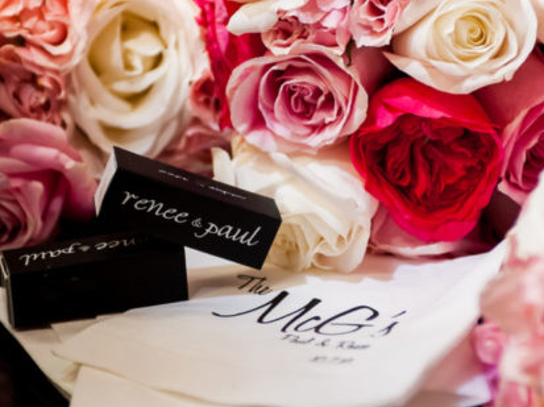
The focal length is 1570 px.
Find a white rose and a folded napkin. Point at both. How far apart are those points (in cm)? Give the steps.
White rose: pixel (133, 59), depth: about 55.3 cm
Folded napkin: pixel (269, 358), depth: about 46.0 cm
Offset across the image: about 10.6 cm
Depth offset = 55.3 - 46.0 = 9.3 cm
Total distance = sqrt(offset across the image^2 + depth offset^2) = sqrt(10.6^2 + 9.3^2) = 14.1 cm
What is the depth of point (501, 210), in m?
0.533
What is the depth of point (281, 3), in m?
0.492
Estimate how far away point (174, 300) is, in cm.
50.6
